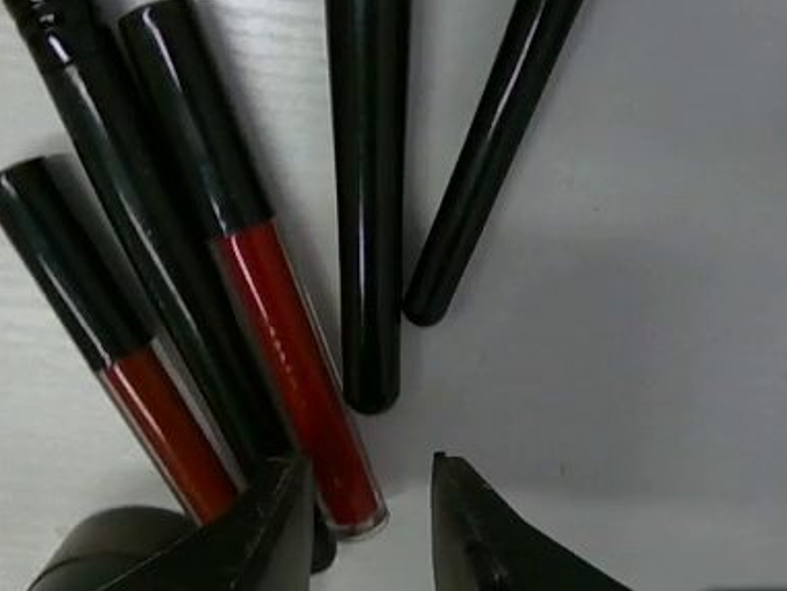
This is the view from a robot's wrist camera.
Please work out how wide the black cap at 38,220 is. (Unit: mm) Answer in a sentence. The physical width of the black cap at 38,220 comes out to 12 mm.
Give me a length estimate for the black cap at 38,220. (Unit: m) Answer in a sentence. Measured along its longest side, the black cap at 38,220 is about 0.038 m.
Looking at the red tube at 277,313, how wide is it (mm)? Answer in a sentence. To fit around the red tube at 277,313, the fingers should spread 11 mm.
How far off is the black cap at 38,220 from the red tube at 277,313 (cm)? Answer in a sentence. The distance of the red tube at 277,313 from the black cap at 38,220 is about 4.5 cm.
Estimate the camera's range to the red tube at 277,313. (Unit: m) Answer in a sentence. The red tube at 277,313 has a depth from the camera of 0.145 m.
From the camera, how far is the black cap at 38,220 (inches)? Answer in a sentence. The depth of the black cap at 38,220 is 5.6 in.
